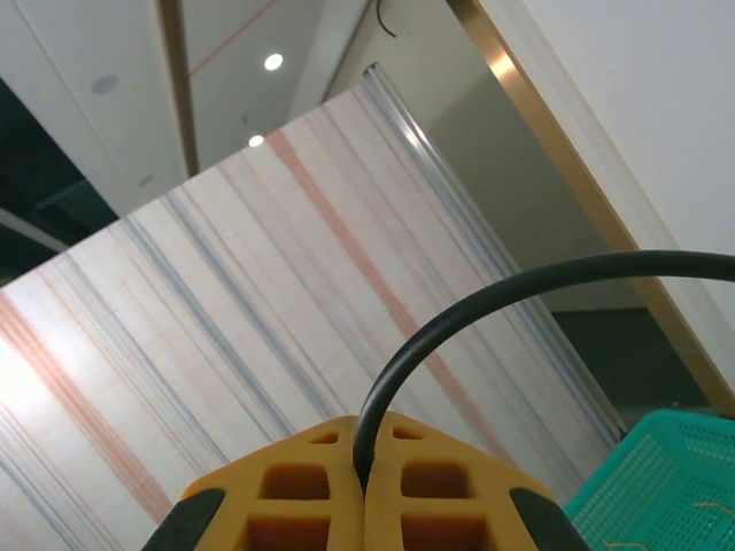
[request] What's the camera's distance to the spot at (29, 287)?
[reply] Around 0.704 metres.
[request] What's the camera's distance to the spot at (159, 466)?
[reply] Around 0.729 metres.
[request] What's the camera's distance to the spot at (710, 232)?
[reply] Around 0.658 metres.
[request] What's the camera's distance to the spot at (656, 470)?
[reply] Around 0.786 metres.
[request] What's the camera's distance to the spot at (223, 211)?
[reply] Around 0.805 metres.
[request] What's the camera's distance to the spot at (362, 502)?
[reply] Around 0.061 metres.
